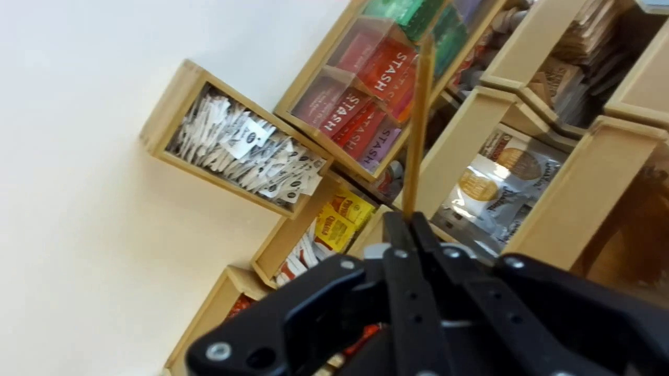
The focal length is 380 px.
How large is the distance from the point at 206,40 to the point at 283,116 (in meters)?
0.10

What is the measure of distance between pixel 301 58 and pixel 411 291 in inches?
15.08

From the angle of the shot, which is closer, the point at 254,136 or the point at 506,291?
the point at 506,291

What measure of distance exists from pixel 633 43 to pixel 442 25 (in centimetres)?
21.7

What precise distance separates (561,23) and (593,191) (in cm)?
19.0

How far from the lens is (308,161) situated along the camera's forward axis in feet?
1.38

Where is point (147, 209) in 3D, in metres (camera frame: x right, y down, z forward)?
(-0.203, 0.020, 0.409)

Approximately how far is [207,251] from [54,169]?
0.18 metres

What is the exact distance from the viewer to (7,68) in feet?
1.00

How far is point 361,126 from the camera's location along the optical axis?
42.1 cm

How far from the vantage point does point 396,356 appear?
0.247 ft

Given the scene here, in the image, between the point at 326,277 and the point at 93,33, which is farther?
the point at 93,33

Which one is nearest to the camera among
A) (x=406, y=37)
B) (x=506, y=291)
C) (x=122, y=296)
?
(x=506, y=291)

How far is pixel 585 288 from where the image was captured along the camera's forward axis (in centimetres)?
10.8

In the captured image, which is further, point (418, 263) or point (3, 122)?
point (3, 122)

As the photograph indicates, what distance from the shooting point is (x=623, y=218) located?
365mm

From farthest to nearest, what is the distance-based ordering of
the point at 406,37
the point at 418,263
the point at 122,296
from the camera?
the point at 122,296
the point at 406,37
the point at 418,263

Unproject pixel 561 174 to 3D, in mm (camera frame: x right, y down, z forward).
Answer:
(191, -14, 328)

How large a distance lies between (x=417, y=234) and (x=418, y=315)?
0.06m

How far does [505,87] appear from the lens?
0.40 meters

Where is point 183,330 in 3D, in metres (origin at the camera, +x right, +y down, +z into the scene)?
(-0.200, 0.182, 0.498)

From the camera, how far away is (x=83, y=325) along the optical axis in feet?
1.39

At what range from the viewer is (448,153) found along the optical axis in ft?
1.35
